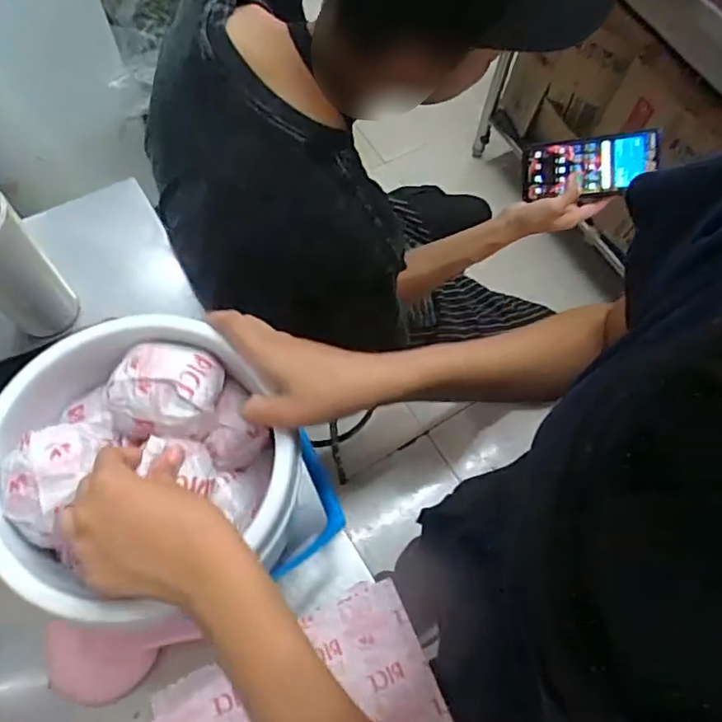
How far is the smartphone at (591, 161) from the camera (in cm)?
78.2
